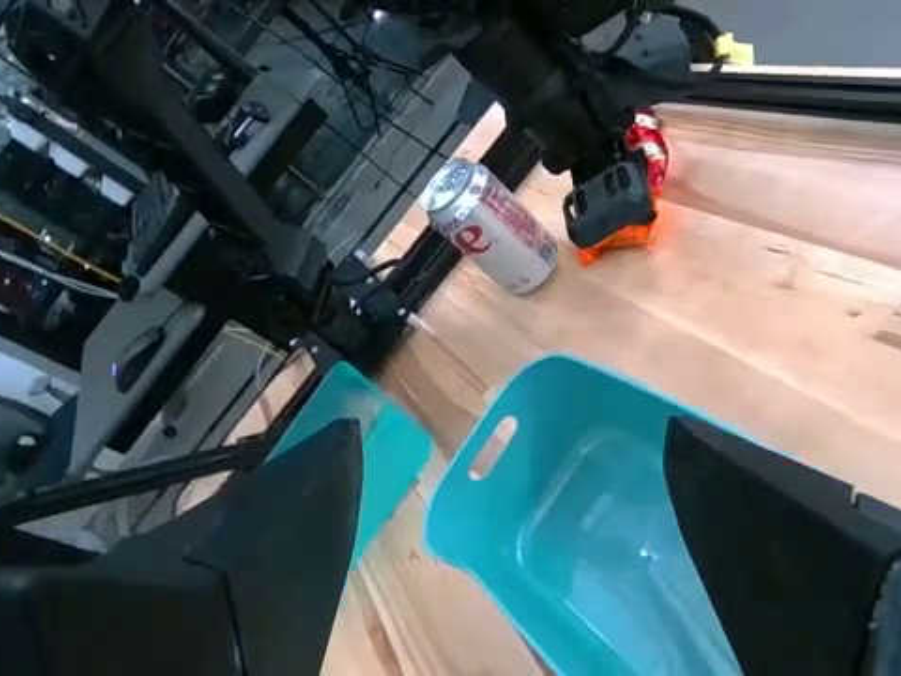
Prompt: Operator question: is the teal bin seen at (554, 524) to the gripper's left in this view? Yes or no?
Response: No

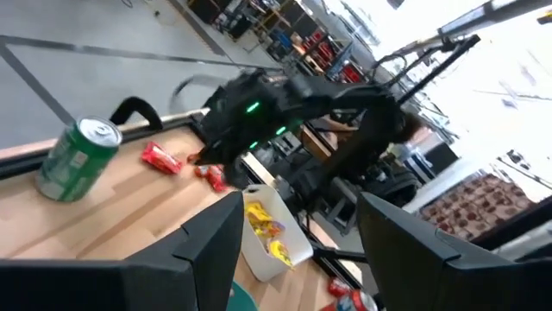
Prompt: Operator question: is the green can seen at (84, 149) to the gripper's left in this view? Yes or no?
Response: Yes

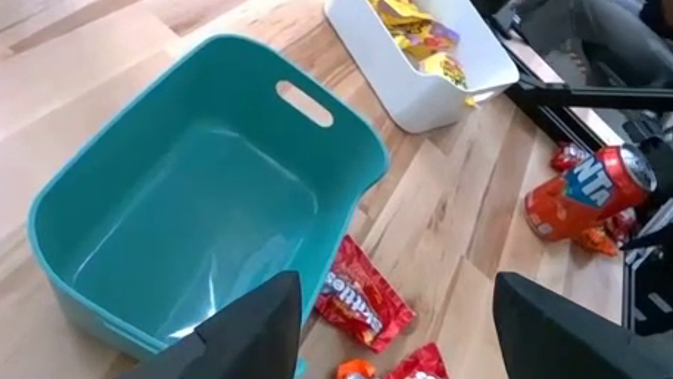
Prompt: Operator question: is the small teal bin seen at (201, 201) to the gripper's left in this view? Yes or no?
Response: Yes

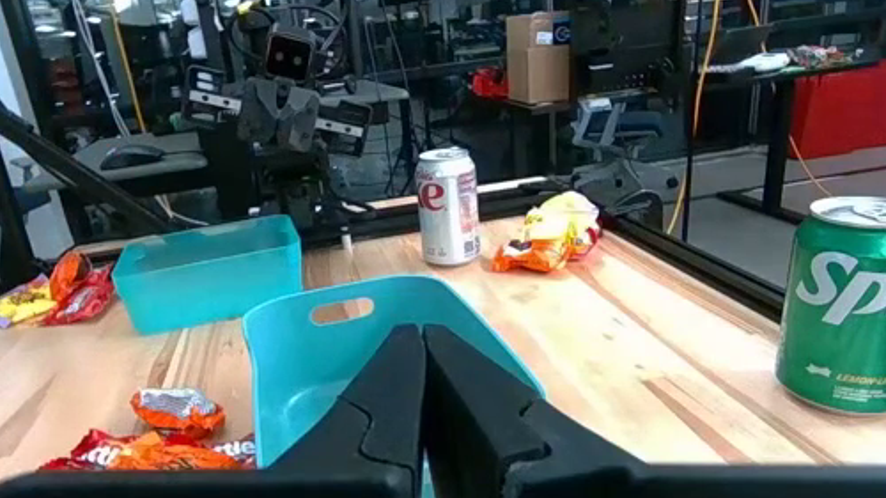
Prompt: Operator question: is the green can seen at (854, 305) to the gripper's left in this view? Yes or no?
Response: No

